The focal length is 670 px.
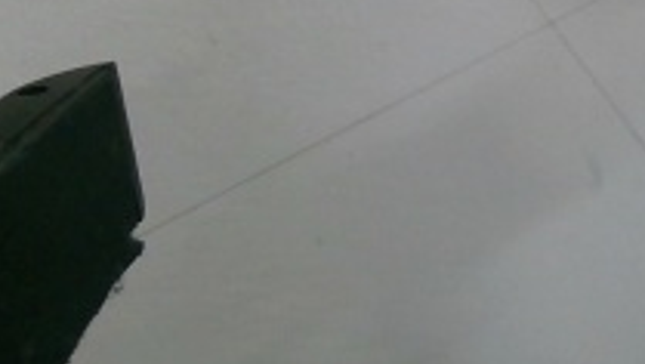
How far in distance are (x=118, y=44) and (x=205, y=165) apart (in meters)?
0.04

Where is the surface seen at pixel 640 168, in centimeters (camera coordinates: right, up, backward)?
(9.4, 0.4, -18.5)

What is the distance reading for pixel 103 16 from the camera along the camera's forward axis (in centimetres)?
20.1

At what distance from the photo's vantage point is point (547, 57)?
0.648 ft

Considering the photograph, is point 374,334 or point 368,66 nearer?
point 374,334

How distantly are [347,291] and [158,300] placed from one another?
1.80 inches

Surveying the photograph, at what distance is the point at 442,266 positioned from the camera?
17.6cm

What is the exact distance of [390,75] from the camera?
0.640 ft

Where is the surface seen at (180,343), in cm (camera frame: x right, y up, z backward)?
(-3.3, -3.9, -17.0)

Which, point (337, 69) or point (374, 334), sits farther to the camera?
point (337, 69)

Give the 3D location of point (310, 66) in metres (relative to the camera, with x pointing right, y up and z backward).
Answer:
(-0.003, 0.034, -0.196)

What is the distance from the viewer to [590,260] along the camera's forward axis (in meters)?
0.18

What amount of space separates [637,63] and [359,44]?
87 millimetres

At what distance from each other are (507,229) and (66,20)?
0.14 metres

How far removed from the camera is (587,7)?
0.20 meters

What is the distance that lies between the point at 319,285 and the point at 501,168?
0.198 feet

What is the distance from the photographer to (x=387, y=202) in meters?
0.18

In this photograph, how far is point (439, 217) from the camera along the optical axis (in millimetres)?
181

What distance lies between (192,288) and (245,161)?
0.117 ft

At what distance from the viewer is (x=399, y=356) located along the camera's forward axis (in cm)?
16.8
